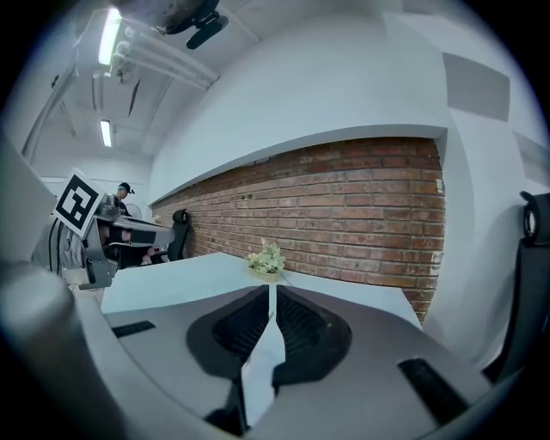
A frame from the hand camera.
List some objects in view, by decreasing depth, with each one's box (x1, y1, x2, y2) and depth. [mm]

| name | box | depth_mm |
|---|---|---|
| black office chair | [151, 209, 190, 264] | 1278 |
| potted plant | [246, 239, 285, 282] | 585 |

